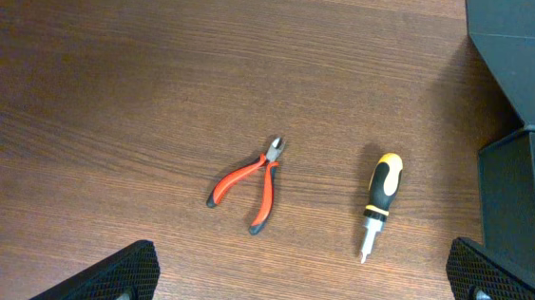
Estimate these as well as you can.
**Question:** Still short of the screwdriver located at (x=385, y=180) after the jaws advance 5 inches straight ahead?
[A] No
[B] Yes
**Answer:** [B] Yes

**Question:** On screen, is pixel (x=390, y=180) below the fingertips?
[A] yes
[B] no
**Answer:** [B] no

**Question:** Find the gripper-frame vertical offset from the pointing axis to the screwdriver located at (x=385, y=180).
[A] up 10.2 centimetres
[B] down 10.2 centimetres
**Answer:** [B] down 10.2 centimetres

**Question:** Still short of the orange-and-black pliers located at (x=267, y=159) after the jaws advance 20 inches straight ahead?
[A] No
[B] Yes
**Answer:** [A] No

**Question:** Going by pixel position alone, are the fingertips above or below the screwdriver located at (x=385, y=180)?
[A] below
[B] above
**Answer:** [A] below

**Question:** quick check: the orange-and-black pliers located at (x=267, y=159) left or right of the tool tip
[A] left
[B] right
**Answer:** [A] left

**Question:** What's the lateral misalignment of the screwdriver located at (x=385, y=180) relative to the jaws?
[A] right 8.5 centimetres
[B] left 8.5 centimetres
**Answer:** [A] right 8.5 centimetres

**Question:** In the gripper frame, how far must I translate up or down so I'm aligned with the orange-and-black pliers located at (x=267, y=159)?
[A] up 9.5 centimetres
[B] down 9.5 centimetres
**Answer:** [B] down 9.5 centimetres

